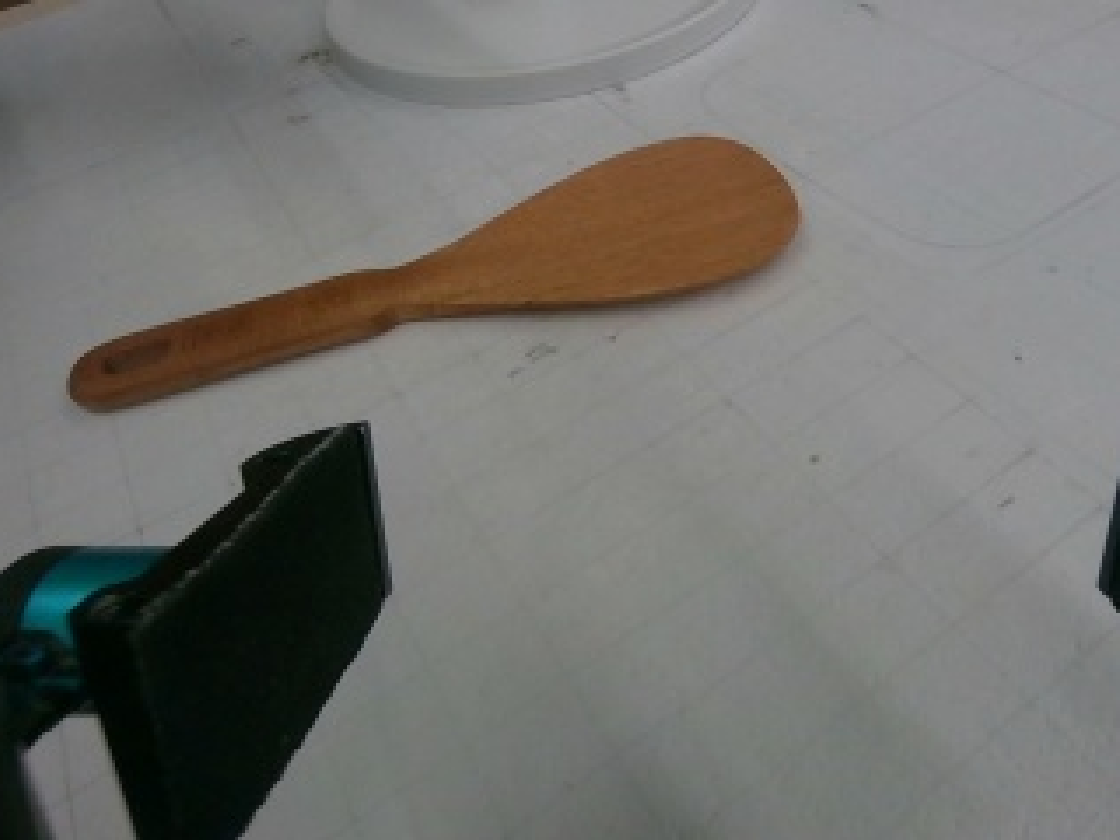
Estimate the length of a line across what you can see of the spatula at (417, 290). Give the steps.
Physical size ≈ 22.1 cm
Edges: (73, 389), (790, 184)
Apparent size = √((790 - 73)² + (389 - 184)²) = 746 px
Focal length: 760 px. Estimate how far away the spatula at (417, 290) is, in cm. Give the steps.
Distance = focal length · physical size / apparent size = 760 · 22.1 / 746 = 22.5 cm
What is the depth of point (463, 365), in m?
0.217
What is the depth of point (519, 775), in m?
0.147
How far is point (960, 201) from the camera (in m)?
0.242
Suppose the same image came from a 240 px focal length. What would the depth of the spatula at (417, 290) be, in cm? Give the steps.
Distance = focal length · physical size / apparent size = 240 · 22.1 / 746 = 7.1 cm
